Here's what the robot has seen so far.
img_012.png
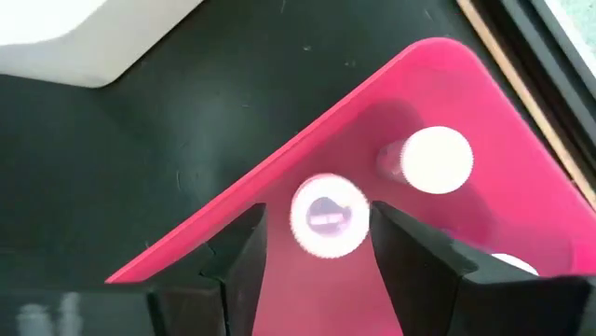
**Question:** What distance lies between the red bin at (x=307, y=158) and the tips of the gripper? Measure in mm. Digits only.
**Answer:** 66

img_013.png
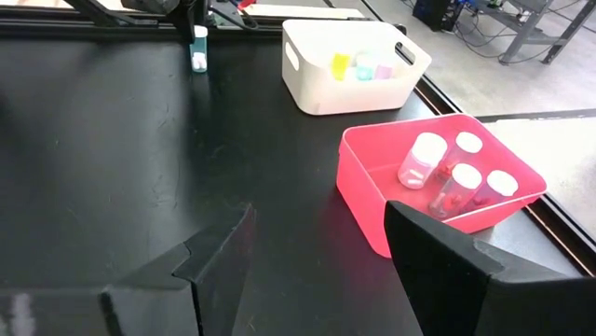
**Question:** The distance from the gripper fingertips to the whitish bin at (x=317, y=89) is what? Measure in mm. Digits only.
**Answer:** 315

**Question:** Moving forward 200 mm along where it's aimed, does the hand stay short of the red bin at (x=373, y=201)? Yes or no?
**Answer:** No

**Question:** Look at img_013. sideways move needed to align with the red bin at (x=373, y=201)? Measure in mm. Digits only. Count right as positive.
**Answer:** 58

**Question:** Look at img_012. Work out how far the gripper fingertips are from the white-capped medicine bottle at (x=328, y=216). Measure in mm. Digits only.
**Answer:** 5

